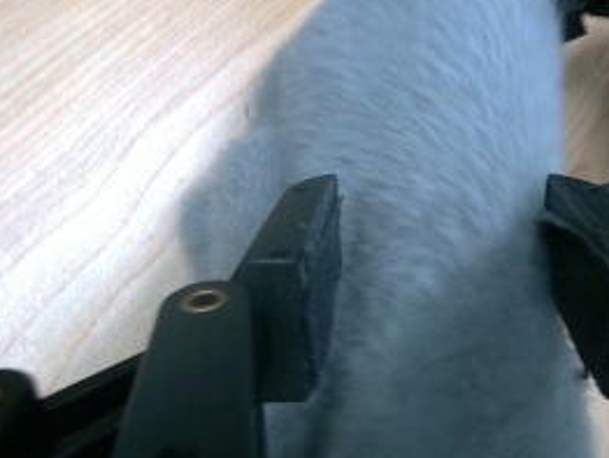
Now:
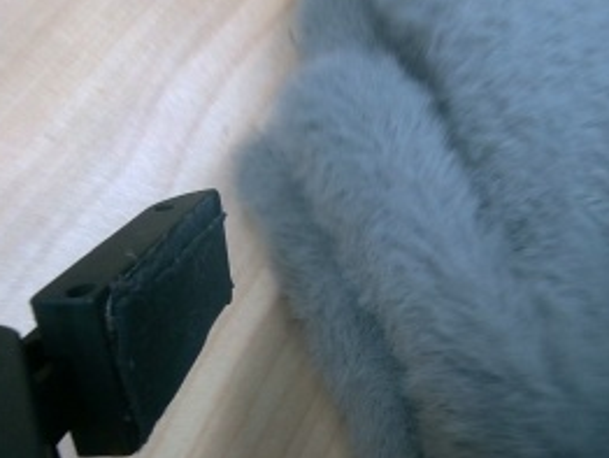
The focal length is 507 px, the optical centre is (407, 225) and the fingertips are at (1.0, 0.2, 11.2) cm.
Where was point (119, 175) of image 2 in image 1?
[86, 207]
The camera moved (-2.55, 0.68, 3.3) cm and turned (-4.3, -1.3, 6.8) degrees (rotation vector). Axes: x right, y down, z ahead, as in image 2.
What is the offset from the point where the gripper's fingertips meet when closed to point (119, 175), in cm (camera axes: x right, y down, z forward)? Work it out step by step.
Same point in image 1: (86, 207)
Lens distortion: small
Without the rotation = (86, 207) rotated by (4.3, 1.3, -6.8) degrees = (99, 206)
Disparity in y = 206 − 175 = 31 px
Pixels from centre = 206 − 225 = -19 px
Depth = (focal length × move down − pixels from centre × move ahead) ÷ disparity = (507 × 0.68 − (-19) × 3.3) ÷ 31 = (344.76 − (-62.7)) ÷ 31 = 407.46 ÷ 31 = 13.1 cm
Right of the camera = (x − centre x) × depth ÷ focal length = (119 − 407) × 13.1 ÷ 507 = -7.4 cm
Down from the camera = (y − centre y) × depth ÷ focal length = (175 − 225) × 13.1 ÷ 507 = -1.3 cm
From the fingertips = (right, down, depth) − fingertips = (-7.4, -1.3, 13.1) − (1.0, 0.2, 11.2) = (-8.4, -1.5, 1.9) cm
Between the fingers? no
